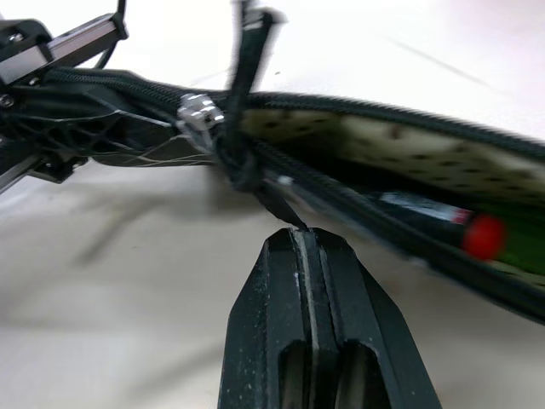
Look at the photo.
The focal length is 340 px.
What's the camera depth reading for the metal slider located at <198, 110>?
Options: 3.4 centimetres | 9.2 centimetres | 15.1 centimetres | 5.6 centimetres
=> 9.2 centimetres
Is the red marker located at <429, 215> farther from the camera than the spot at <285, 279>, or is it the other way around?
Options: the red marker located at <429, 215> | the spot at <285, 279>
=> the red marker located at <429, 215>
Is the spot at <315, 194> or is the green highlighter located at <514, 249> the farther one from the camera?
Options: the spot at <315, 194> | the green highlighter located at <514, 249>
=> the green highlighter located at <514, 249>
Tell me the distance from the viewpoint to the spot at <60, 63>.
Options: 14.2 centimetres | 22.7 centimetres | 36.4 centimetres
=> 14.2 centimetres
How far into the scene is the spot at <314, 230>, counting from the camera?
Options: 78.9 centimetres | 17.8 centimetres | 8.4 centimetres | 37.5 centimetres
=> 8.4 centimetres
